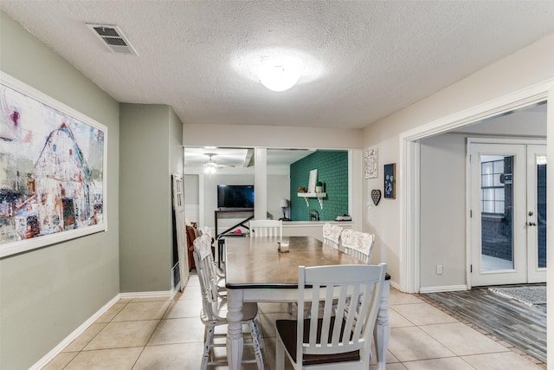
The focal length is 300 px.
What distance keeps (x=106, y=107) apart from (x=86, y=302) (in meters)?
2.02

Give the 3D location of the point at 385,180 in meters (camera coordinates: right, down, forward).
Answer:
(1.54, -0.06, 4.25)

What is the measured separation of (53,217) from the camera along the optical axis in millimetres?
2309

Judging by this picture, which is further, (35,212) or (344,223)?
(344,223)

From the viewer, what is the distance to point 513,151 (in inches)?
161

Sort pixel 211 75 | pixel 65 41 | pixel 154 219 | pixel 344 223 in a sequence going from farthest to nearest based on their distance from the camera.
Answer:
pixel 344 223, pixel 154 219, pixel 211 75, pixel 65 41

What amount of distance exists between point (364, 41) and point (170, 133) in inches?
102

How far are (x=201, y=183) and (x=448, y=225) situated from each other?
27.5 ft

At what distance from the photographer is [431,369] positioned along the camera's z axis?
2.17m

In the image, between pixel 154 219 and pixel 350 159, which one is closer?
pixel 154 219

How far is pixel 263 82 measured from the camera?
2514mm

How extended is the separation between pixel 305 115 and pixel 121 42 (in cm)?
262

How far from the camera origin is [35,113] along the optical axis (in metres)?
2.09

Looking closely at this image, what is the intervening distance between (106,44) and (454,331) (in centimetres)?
379

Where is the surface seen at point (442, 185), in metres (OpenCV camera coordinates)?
(2.16, 0.00, 3.90)

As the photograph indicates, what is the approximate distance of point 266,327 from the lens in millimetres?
2826

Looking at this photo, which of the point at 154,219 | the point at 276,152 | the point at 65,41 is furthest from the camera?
the point at 276,152

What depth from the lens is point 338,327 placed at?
154 centimetres

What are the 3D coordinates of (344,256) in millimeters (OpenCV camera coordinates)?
(588, 614, 2584)

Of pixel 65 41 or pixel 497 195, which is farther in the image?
pixel 497 195

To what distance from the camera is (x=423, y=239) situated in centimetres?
384

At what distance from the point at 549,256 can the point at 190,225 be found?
455 cm

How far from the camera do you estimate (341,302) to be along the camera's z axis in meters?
1.51
